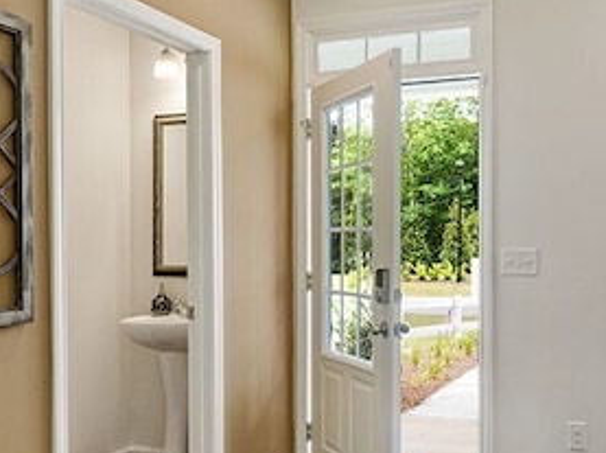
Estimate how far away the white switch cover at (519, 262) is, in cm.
337.5
